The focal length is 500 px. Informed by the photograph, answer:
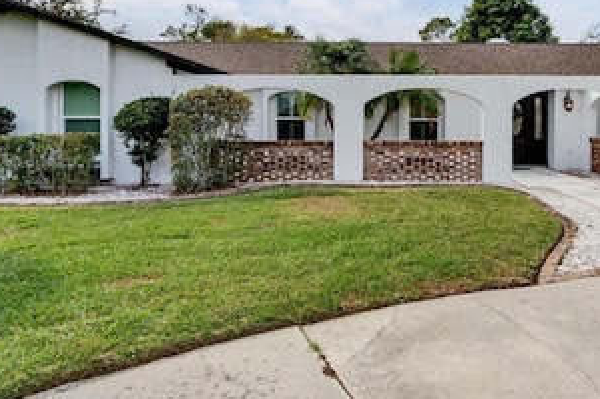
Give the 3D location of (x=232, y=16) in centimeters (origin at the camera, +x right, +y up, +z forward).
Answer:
(-478, 1395, 3819)

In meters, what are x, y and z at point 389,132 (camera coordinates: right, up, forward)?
(2.95, 2.18, 15.69)

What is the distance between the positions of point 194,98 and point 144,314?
7667mm

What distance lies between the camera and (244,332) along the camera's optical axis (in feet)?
14.4

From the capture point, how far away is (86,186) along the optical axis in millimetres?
12815

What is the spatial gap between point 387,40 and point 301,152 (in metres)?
10.2

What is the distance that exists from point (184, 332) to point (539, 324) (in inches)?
113

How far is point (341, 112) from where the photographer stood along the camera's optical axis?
1251 centimetres

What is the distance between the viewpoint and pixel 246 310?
15.6ft

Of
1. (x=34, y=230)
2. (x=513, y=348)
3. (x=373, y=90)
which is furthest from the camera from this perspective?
(x=373, y=90)

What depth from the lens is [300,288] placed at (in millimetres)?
5219

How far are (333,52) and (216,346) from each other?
1094 cm

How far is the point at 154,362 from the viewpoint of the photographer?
4042mm

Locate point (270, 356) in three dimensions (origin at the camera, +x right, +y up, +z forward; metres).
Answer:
(-0.15, -1.09, 3.98)

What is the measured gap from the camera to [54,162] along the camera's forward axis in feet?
40.9

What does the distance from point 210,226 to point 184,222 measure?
604mm

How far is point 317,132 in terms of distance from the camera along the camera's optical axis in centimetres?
1572

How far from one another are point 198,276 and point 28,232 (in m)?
3.88

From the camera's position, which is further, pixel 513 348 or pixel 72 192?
pixel 72 192

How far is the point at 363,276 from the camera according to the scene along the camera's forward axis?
548cm

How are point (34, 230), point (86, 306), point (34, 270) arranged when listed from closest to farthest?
point (86, 306), point (34, 270), point (34, 230)

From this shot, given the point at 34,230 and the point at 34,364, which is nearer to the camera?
the point at 34,364

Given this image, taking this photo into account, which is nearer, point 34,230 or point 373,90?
point 34,230
